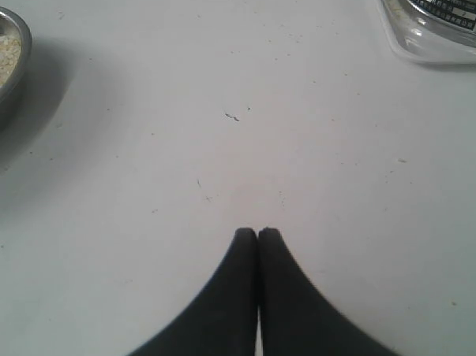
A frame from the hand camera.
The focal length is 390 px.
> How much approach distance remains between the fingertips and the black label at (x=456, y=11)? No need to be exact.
27 centimeters.
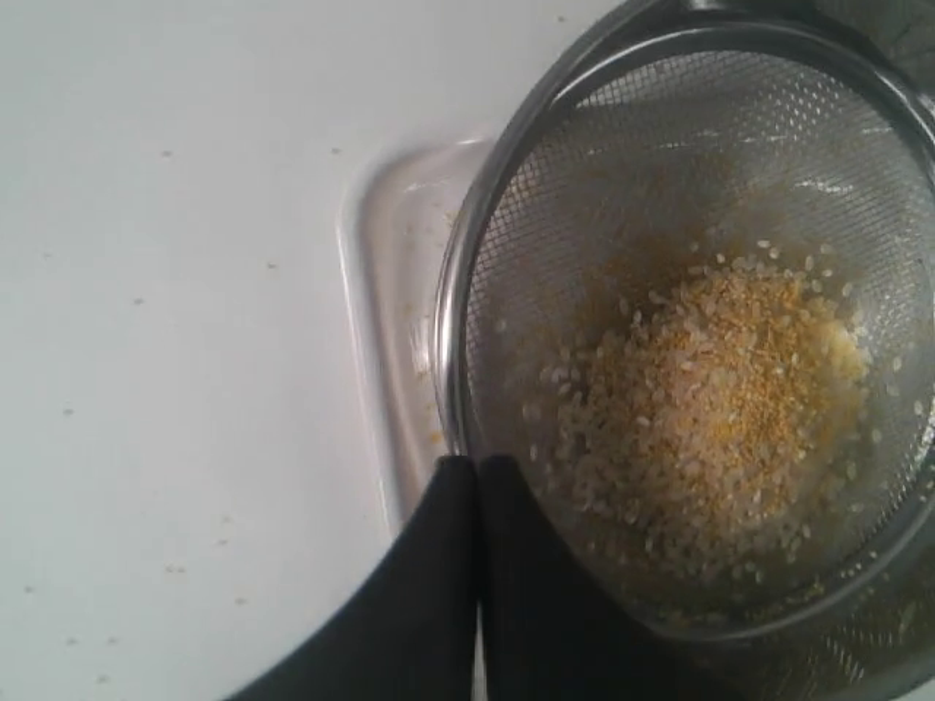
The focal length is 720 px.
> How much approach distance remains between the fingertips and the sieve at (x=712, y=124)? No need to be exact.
12 centimeters.
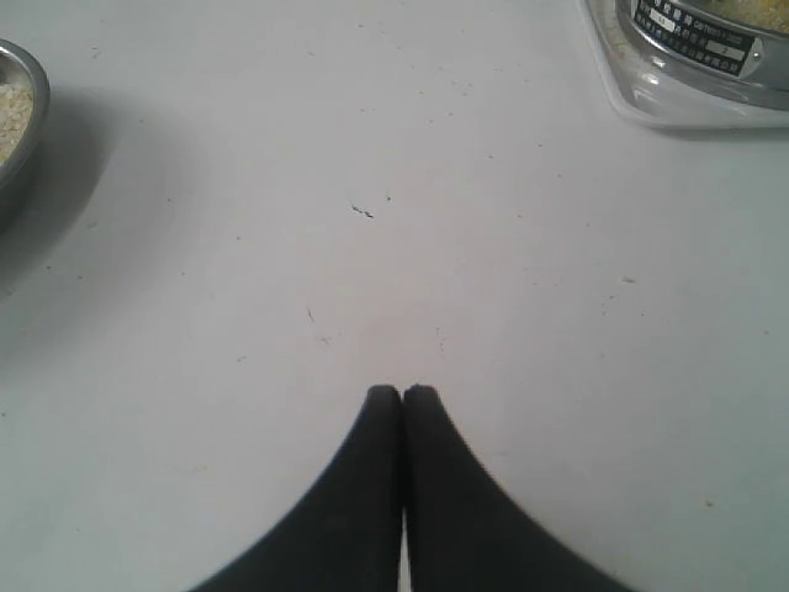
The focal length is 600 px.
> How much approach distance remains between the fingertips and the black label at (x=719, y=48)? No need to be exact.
27 centimeters.
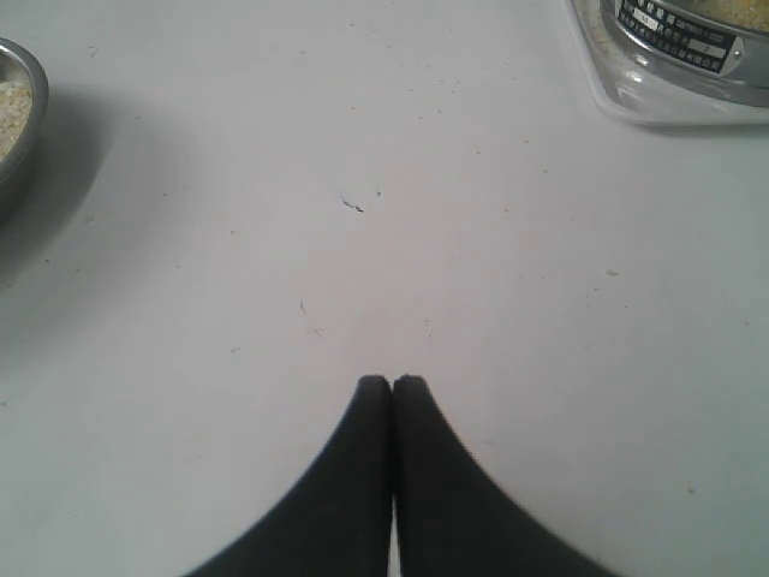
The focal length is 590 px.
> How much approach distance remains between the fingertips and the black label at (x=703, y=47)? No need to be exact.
27 centimeters.
